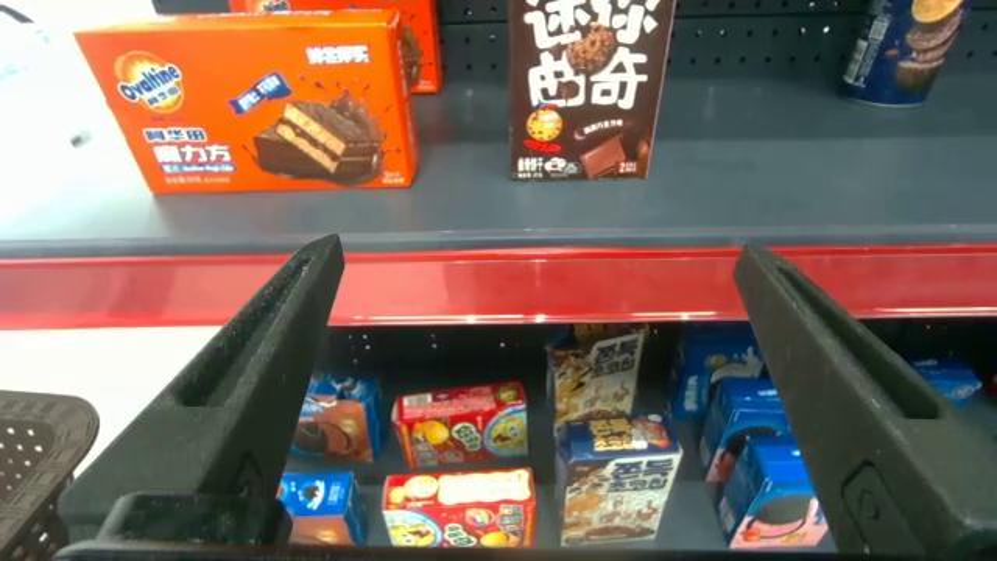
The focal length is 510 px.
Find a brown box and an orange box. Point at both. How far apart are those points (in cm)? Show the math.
Brown box: pixel (589, 86), depth ≈ 29.8 cm
Orange box: pixel (256, 102), depth ≈ 29.4 cm
Offset in the image plane ≈ 19.4 cm
Depth offset = 29.8 − 29.4 = 0.4 cm
Straight-line distance = √(offset in the image plane² + depth offset²) = √(19.4² + 0.4²) = 19.4 cm
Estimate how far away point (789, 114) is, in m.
0.437
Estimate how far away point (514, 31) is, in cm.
27.9
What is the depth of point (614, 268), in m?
0.279
